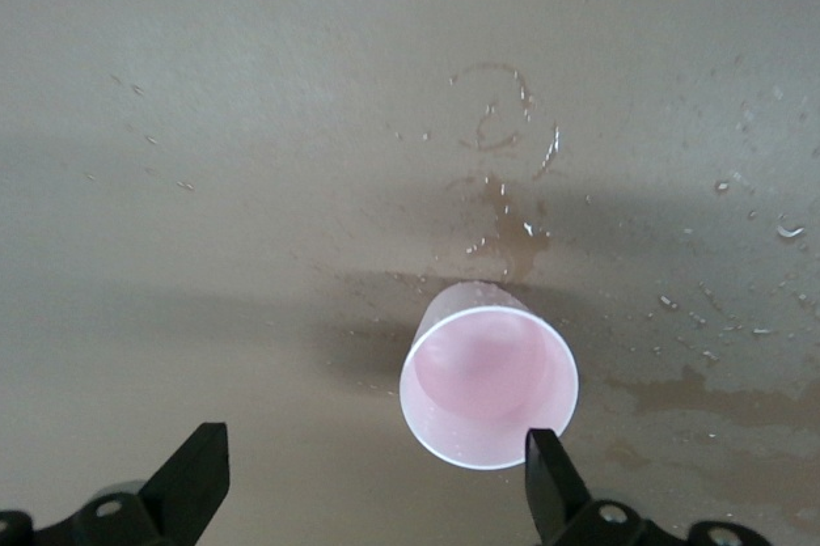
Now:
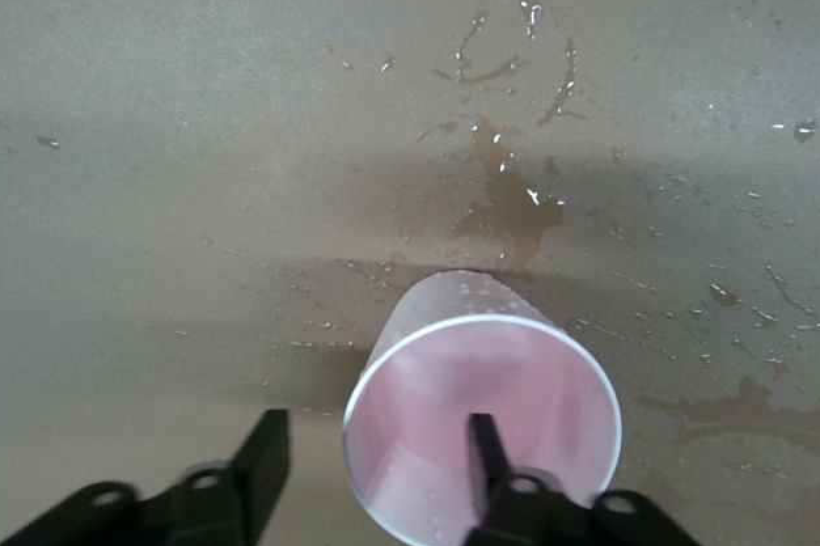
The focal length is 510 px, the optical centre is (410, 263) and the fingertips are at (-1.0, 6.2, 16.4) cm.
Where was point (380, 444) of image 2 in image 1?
[420, 399]
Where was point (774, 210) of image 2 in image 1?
[702, 242]
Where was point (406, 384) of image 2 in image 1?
[436, 360]
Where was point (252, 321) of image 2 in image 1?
[323, 316]
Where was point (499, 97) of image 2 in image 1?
[505, 160]
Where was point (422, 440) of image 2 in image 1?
[447, 397]
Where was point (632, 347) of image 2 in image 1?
[600, 341]
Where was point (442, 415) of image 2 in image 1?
[460, 385]
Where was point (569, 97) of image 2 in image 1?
[554, 161]
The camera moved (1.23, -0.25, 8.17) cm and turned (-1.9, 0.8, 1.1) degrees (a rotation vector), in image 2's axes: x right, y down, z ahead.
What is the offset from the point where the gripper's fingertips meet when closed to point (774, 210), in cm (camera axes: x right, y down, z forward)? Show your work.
Match in image 1: (702, 242)
Lens distortion: small
Without the rotation = (702, 242) rotated by (1.9, -0.8, -1.1) degrees = (693, 220)
Disparity in x = 693 - 774 = -81 px
Pixels from centre = 693 - 410 = 283 px
Depth = (focal length · move right - pixels from centre · move ahead) / disparity = (510 · 1.23 - 283 · 8.17) / (-81) = (627.3 - 2312.11) / (-81) = -1684.81 / (-81) = 20.8 cm
Right of the camera ≈ 15.1 cm
Down from the camera ≈ -2.2 cm
From the fingertips = (right, down, depth) - fingertips = (15.1, -2.2, 20.8) - (-1.0, 6.2, 16.4) = (16.1, -8.4, 4.4) cm
Between the fingers? no
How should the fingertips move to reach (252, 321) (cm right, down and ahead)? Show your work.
Match in image 1: (323, 316)
Lens distortion: small
Without the rotation = (323, 316) rotated by (1.9, -0.8, -1.1) degrees = (317, 301)
Disparity in x = 317 - 252 = 65 px
Pixels from centre = 317 - 410 = -93 px
Depth = (focal length · move right - pixels from centre · move ahead) / disparity = (510 · 1.23 - (-93) · 8.17) / 65 = (627.3 - (-759.81)) / 65 = 1387.11 / 65 = 21.3 cm
Right of the camera = (x - centre x) · depth / focal length = (252 - 410) · 21.3 / 510 = -6.6 cm
Down from the camera = (y - centre y) · depth / focal length = (321 - 263) · 21.3 / 510 = 2.4 cm
From the fingertips = (right, down, depth) - fingertips = (-6.6, 2.4, 21.3) - (-1.0, 6.2, 16.4) = (-5.6, -3.8, 4.9) cm
Between the fingers? no
